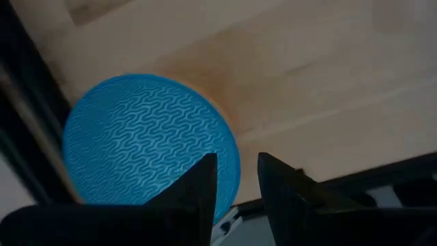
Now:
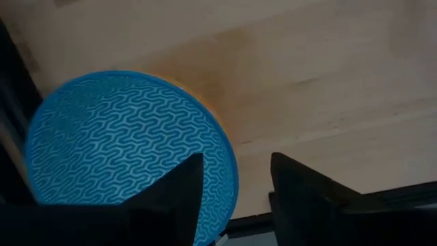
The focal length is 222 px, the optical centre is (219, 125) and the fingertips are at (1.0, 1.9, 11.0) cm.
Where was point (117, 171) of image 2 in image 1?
[138, 164]
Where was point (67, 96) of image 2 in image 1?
[90, 101]
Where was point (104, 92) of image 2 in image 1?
[121, 95]
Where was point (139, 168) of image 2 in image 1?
[157, 160]
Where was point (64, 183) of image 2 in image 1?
[95, 175]
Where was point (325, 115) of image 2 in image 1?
[321, 97]
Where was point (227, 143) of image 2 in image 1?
[229, 131]
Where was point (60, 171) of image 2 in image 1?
[91, 165]
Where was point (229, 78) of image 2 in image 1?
[229, 72]
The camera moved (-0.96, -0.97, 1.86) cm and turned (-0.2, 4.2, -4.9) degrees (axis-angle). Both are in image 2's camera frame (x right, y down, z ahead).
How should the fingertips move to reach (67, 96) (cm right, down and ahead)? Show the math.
In image 1: (90, 101)
Lens distortion: small
Corrected for the turn = (90, 101) rotated by (0.2, -4.2, 4.9) degrees = (70, 87)
Shift in y = 87 - 96 = -9 px, too small to triangulate
Depth ≈ 12.6 cm
Right of the camera ≈ -8.8 cm
Down from the camera ≈ -1.6 cm
From the fingertips = (right, down, depth) - fingertips = (-8.8, -1.6, 12.6) - (1.0, 1.9, 11.0) = (-9.8, -3.5, 1.6) cm
Between the fingers? no
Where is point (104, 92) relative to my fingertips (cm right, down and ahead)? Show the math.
In image 1: (121, 95)
Lens distortion: small
Corrected for the turn = (121, 95) rotated by (0.2, -4.2, 4.9) degrees = (104, 84)
Shift in y = 84 - 92 = -8 px, too small to triangulate
Depth ≈ 12.7 cm
Right of the camera = (x - centre x) × depth / focal length = (104 - 219) × 12.7 / 222 = -6.6 cm
Down from the camera = (y - centre y) × depth / focal length = (92 - 125) × 12.7 / 222 = -1.9 cm
From the fingertips = (right, down, depth) - fingertips = (-6.6, -1.9, 12.7) - (1.0, 1.9, 11.0) = (-7.6, -3.8, 1.7) cm
Between the fingers? no
